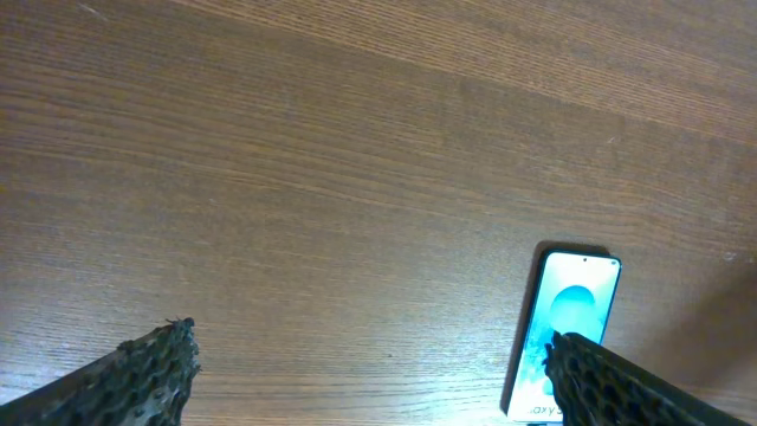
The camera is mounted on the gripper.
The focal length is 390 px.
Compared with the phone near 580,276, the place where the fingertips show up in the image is lower.
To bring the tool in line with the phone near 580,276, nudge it right.
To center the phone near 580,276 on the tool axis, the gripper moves 16.9 centimetres to the right and 11.6 centimetres down.
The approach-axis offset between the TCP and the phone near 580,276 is 19.5 centimetres.
